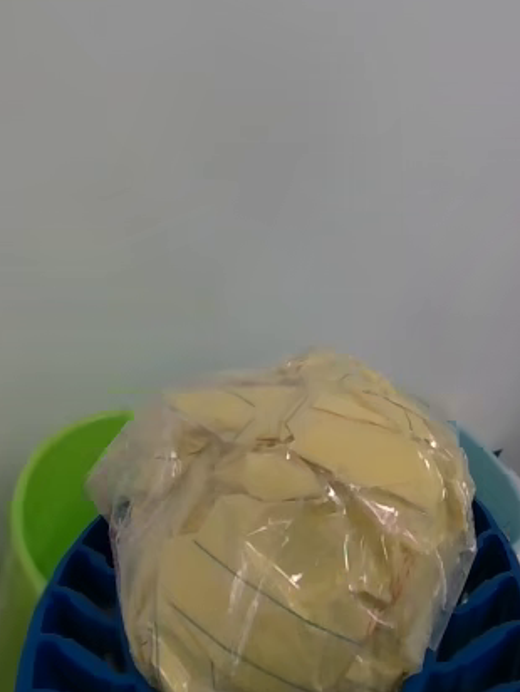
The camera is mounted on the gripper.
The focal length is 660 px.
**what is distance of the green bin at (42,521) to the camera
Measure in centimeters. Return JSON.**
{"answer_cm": 33.8}

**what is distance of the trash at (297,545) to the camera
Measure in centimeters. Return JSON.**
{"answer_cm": 9.3}

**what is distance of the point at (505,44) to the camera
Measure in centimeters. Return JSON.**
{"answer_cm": 48.6}

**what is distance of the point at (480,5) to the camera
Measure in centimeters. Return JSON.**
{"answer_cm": 45.1}

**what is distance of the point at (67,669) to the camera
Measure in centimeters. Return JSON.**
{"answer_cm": 9.8}

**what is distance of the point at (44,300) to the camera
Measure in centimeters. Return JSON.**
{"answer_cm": 39.9}

